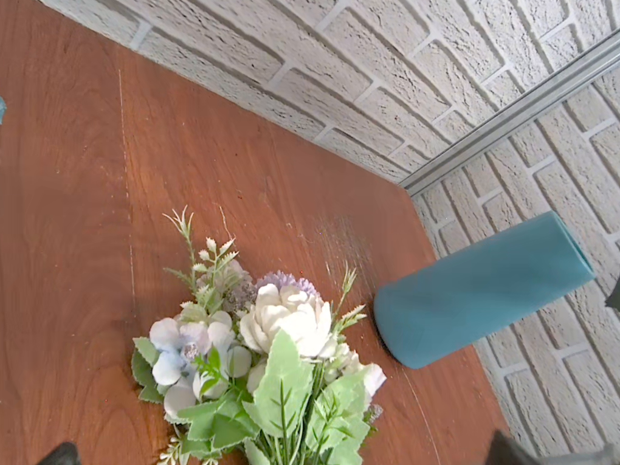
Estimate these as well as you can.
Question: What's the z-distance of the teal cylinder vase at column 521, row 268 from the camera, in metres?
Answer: Estimated at 0.398 m.

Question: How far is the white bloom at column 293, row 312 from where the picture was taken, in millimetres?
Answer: About 234 mm from the camera.

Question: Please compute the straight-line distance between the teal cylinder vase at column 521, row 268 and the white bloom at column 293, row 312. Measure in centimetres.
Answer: Roughly 27.8 cm in a straight line.

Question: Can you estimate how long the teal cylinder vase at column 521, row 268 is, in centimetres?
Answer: 21.4 cm, roughly.

